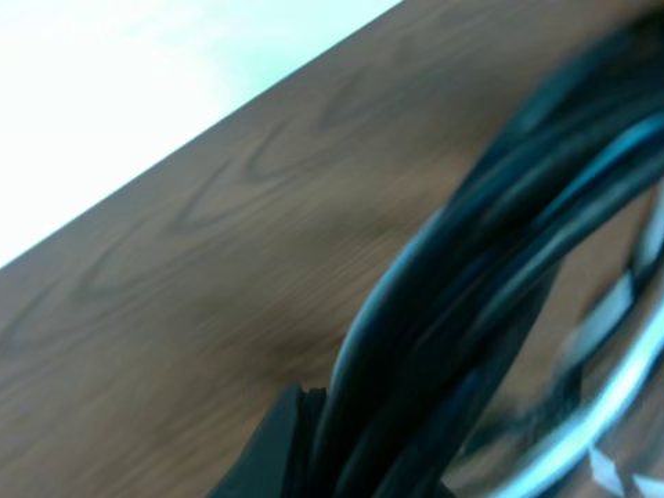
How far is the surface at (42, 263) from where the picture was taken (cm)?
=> The camera is 46.7 cm from the surface at (42, 263).
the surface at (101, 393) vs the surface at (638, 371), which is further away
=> The surface at (101, 393), I'd say.
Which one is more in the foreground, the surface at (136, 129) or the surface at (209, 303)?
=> The surface at (209, 303) sits closer.
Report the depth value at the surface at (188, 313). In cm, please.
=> 40.4 cm or so.
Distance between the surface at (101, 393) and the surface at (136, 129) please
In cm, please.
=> Estimated: 26.9 cm.
